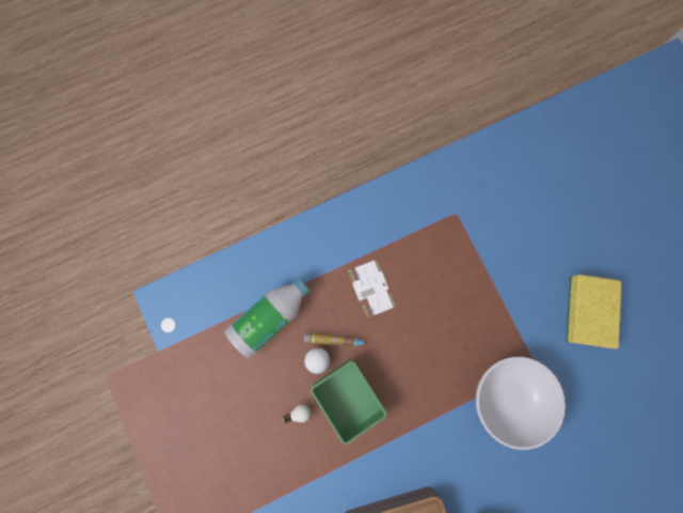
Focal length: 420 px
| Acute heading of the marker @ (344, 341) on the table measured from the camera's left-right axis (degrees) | 5 |
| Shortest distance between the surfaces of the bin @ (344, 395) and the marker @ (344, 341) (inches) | 0.8 |
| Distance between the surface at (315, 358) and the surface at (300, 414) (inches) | 3.6 |
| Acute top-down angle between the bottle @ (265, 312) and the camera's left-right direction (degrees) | 43 |
